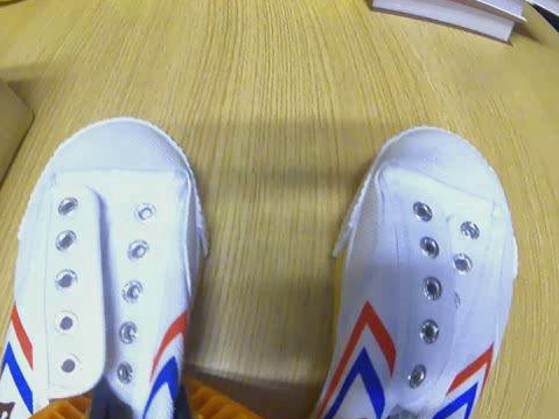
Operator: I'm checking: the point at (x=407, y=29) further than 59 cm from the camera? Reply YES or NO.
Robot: NO.
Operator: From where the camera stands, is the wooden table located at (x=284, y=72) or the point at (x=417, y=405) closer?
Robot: I'd say the point at (x=417, y=405).
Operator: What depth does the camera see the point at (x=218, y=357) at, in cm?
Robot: 15.9 cm.
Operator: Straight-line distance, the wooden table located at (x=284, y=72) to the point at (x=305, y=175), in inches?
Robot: They're about 3.8 in apart.
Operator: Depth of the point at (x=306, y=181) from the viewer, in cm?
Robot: About 20.9 cm from the camera.
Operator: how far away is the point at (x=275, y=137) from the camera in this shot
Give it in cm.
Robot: I'd say 22.4 cm.
